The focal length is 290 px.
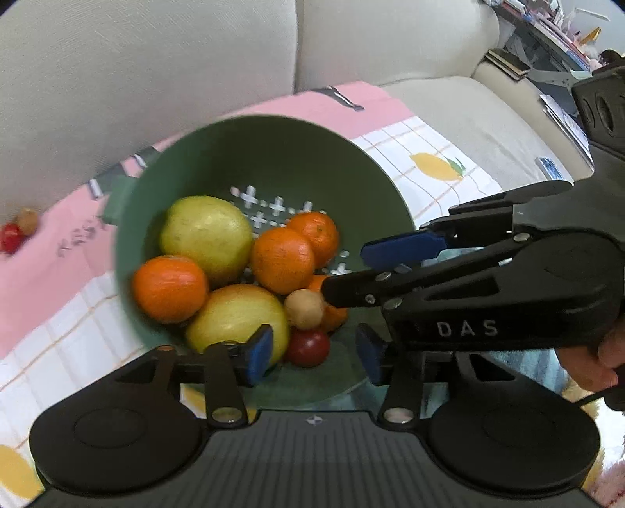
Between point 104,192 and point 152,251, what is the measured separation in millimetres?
119

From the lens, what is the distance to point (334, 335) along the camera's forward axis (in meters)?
0.193

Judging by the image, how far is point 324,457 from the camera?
0.048m

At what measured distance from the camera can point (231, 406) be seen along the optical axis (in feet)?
0.209

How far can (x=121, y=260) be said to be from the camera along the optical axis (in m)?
0.132

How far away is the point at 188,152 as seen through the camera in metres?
0.172

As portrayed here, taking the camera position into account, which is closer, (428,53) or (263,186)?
(263,186)

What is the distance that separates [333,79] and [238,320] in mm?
376

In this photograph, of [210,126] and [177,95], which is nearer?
[210,126]

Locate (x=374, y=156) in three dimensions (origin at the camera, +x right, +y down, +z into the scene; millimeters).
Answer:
(64, -115, 302)

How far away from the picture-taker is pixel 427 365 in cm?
8.6

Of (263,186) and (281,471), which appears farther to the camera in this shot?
(263,186)

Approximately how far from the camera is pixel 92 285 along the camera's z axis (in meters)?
0.172

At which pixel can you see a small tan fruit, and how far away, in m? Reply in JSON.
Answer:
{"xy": [305, 309], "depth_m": 0.169}

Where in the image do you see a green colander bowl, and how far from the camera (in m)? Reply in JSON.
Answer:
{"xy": [375, 172], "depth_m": 0.193}

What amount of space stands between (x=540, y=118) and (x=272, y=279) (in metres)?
0.910

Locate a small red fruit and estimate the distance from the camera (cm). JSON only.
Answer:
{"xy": [307, 348], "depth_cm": 17.0}

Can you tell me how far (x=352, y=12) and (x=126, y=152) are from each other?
356mm

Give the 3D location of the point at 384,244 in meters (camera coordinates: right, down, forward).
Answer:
(0.041, -0.009, 0.172)

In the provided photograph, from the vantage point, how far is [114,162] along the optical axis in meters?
0.230
